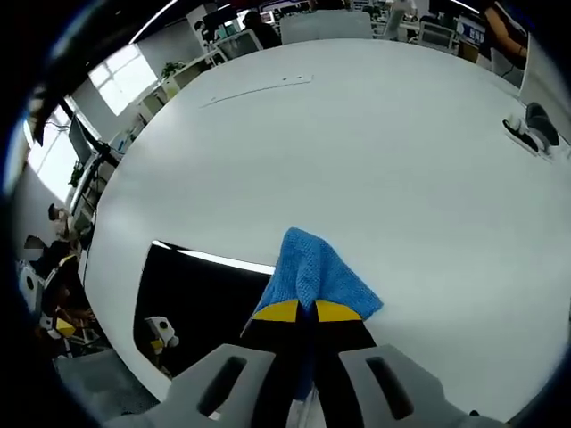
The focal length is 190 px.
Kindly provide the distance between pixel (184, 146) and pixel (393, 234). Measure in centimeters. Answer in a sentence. The distance of pixel (184, 146) from pixel (393, 234) is about 36.6 cm.
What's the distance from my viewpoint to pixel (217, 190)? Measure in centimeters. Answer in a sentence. In this image, the depth of pixel (217, 190) is roughly 21.3 cm.
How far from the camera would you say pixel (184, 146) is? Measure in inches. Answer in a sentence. From the viewpoint of this photo, pixel (184, 146) is 11.7 in away.
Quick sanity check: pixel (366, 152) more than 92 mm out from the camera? yes
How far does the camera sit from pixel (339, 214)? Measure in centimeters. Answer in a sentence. The distance between the lens and pixel (339, 214) is 16.1 cm.
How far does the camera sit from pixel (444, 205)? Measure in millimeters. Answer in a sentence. Measured from the camera, pixel (444, 205) is 138 mm away.
